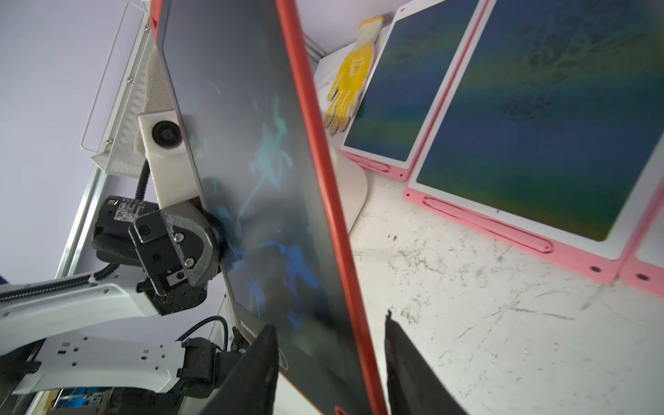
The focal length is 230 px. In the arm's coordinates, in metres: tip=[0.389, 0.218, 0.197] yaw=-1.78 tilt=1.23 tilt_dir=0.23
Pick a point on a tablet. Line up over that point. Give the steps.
Tablet: pixel (540, 163)
Going straight down, the gripper lands at: (496, 348)
Error right in the image: about 0.082 m
Error up in the image: about 0.128 m
Image right, in the arm's axes = (cos(yaw), sin(yaw)) = (cos(-1.78), sin(-1.78)) = (-0.208, -0.978)
Image up, in the arm's axes = (-sin(yaw), cos(yaw)) = (0.978, -0.208)
Move = error right * image right + error up * image up = 0.082 * (-0.208, -0.978) + 0.128 * (0.978, -0.208) = (0.108, -0.107) m
Goal = tip + move = (0.389, 0.218) + (0.108, -0.107) = (0.497, 0.111) m
Length of the move = sqrt(0.108^2 + (-0.107)^2) = 0.152 m
Lined up already (within 0.02 m)? 0.152 >= 0.02, so no
